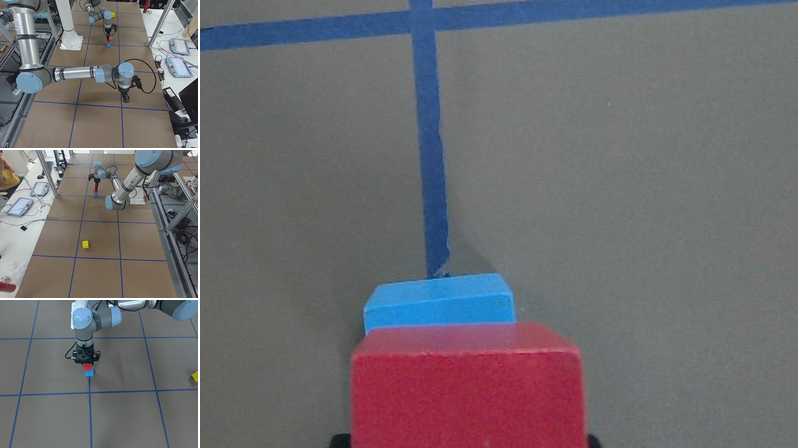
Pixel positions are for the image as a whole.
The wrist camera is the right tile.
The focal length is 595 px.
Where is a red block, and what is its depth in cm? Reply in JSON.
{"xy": [464, 387], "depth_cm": 14.5}
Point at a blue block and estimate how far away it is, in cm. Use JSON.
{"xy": [438, 303], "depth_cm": 19.7}
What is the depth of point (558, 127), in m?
0.247
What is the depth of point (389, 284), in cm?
23.7
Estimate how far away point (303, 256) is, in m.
0.248
